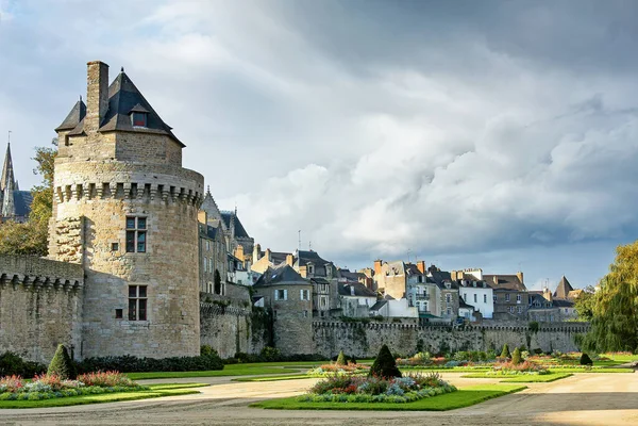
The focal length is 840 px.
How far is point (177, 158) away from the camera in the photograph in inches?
1833

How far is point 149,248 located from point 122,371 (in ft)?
20.7

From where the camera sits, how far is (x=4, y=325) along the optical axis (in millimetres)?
36812

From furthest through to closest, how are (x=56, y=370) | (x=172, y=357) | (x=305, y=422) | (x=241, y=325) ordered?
(x=241, y=325) > (x=172, y=357) > (x=56, y=370) > (x=305, y=422)

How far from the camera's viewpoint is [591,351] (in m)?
60.1

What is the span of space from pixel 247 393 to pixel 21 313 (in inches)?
589

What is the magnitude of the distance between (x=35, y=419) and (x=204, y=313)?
42.3 metres

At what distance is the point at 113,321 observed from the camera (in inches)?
1666

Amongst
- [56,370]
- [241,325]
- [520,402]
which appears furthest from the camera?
[241,325]

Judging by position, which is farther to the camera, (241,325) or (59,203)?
(241,325)

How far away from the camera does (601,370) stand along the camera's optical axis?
46250 millimetres

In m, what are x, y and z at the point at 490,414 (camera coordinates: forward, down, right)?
(20.12, 4.80, 4.09)

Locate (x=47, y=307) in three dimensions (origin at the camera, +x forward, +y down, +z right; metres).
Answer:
(39.66, 4.42, -12.75)

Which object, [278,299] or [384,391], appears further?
[278,299]

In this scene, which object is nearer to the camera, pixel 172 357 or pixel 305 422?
pixel 305 422

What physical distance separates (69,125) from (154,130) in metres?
5.32

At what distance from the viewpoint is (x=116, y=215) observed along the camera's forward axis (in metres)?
43.1

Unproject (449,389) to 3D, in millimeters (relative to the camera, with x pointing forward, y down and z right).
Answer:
(27594, 5748, 4255)

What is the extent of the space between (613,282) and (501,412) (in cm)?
4130

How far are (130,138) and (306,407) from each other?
25.5 metres

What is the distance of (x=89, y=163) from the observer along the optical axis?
142ft

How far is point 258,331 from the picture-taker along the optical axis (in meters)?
74.9

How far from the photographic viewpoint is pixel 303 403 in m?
23.2
